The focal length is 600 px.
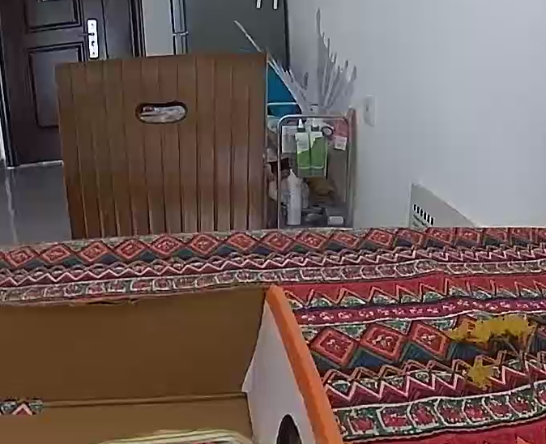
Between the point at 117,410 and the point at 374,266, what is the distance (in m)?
0.293

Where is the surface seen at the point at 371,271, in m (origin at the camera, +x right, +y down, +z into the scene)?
(0.086, 0.041, 0.522)

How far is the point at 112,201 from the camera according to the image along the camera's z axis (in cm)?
111.1

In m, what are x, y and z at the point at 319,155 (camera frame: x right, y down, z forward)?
(0.150, -0.211, 1.905)

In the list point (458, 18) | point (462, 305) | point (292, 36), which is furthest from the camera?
point (292, 36)

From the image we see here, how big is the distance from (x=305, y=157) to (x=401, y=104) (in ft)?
1.355

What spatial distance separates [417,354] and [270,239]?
9.45 inches

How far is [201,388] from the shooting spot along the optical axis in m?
0.323

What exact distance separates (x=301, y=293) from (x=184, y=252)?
13.7cm

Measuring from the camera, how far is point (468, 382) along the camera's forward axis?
35.4cm

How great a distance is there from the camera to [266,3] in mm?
2882

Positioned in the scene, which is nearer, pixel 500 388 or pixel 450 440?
pixel 450 440

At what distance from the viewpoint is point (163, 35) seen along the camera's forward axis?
4.344 m

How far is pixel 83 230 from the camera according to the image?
1104 millimetres

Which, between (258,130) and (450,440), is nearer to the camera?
(450,440)

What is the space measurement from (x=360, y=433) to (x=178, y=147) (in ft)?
2.850

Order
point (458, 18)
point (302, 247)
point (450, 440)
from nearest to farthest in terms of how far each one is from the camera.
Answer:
point (450, 440) < point (302, 247) < point (458, 18)

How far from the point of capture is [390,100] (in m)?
1.666

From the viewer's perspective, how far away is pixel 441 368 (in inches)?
14.62

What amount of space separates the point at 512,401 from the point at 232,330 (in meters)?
0.178

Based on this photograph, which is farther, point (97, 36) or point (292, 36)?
point (97, 36)

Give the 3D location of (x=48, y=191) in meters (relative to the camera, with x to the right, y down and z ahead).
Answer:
(-1.425, -0.228, 3.701)

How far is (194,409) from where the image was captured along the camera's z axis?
0.316m
